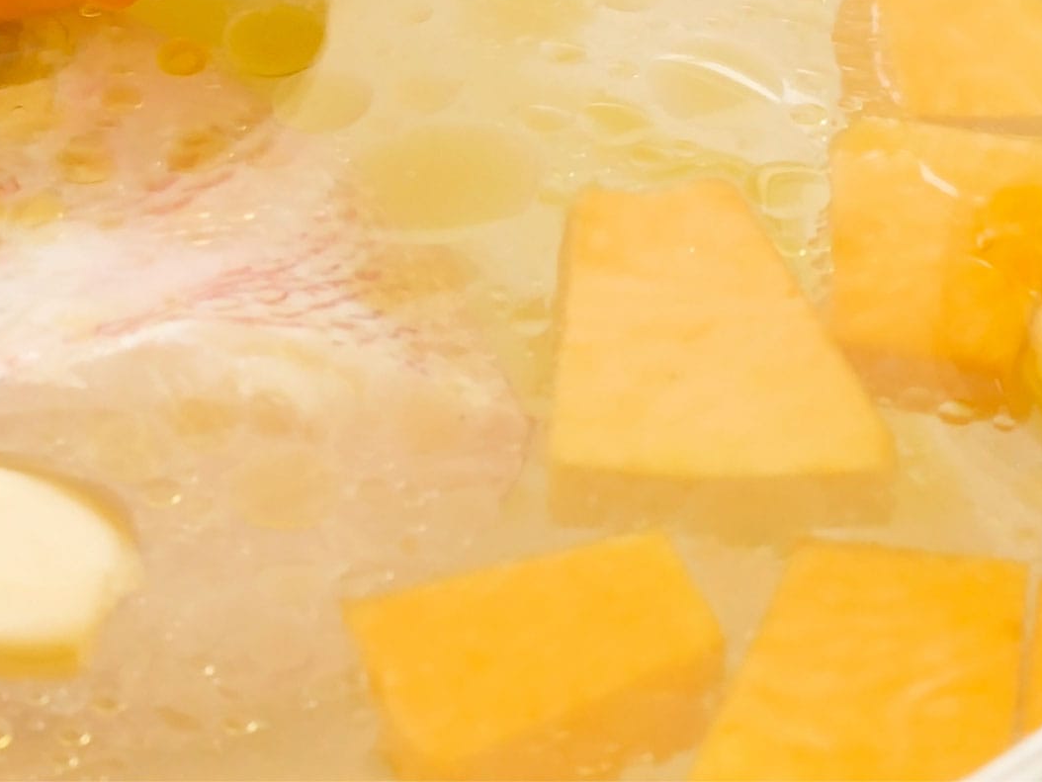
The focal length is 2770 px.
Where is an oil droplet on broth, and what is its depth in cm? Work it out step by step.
Pixel: (451, 176)
Edges: (363, 184), (542, 169)
Apparent size = sqrt((542 - 363)**2 + (184 - 169)**2) = 180 px
Actual size ~ 1.6 cm
Depth = focal length * actual size / apparent size = 2770 * 1.6 / 180 = 24.6 cm
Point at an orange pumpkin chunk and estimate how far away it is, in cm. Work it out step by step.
Pixel: (542, 664)
Edges: (369, 685), (720, 639)
Apparent size = sqrt((720 - 369)**2 + (685 - 639)**2) = 354 px
Actual size ~ 2.7 cm
Depth = focal length * actual size / apparent size = 2770 * 2.7 / 354 = 21.1 cm
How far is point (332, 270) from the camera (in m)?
0.232
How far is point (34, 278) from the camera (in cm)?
23.0
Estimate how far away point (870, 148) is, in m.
0.244
